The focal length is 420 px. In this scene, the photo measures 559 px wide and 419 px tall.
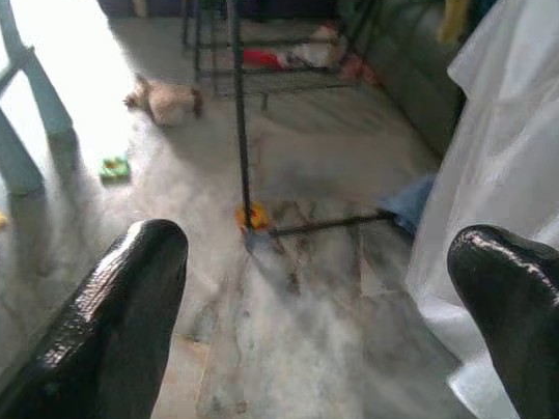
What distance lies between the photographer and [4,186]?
41.26 inches

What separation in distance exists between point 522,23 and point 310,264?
2.071 feet

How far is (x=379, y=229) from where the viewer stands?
107.7cm

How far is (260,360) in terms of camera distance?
0.820 meters

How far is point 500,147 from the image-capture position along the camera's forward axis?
54.6cm

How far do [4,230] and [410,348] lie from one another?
91.9 cm

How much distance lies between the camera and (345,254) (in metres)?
1.012

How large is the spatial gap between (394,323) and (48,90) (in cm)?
103.3

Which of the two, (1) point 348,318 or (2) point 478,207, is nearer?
(2) point 478,207

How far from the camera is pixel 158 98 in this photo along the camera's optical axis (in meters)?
1.257

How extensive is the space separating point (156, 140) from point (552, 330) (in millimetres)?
1252

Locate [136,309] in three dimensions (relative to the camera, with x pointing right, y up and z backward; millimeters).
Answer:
(-24, -17, -72)

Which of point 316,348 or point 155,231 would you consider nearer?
point 155,231

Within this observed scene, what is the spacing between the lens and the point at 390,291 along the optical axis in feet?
3.125

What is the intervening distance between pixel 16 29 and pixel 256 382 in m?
0.971

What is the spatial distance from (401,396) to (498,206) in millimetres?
450

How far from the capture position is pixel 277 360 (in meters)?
0.823

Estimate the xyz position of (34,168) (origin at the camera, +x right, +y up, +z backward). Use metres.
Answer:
(-0.583, 0.098, -1.032)

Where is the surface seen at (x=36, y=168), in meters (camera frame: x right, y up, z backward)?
(-0.585, 0.099, -1.042)

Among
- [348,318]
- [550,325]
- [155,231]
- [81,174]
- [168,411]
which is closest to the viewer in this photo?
[550,325]

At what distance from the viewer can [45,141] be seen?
117.4cm

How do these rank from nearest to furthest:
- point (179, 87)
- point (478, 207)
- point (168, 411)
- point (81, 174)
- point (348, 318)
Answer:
point (478, 207) < point (168, 411) < point (348, 318) < point (81, 174) < point (179, 87)
